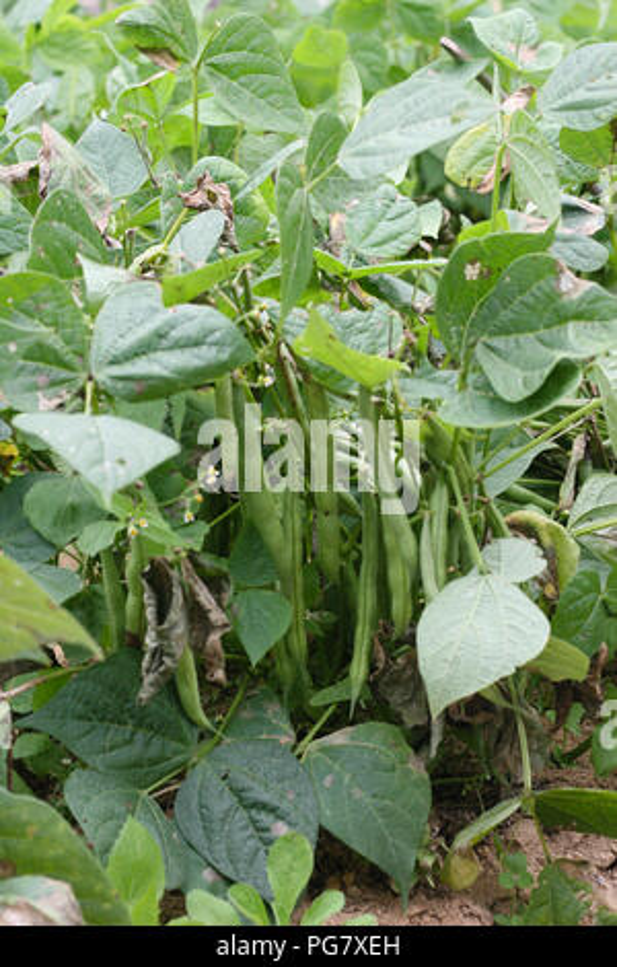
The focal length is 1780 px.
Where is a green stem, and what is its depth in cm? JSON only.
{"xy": [546, 435], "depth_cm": 81.4}
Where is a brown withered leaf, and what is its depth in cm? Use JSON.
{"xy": [163, 626], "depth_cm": 74.0}
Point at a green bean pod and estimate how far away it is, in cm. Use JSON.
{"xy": [367, 579], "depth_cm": 78.8}
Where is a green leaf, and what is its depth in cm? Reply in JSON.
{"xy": [373, 797], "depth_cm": 76.9}
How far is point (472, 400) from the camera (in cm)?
75.5
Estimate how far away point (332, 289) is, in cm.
83.8
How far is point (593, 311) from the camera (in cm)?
73.1
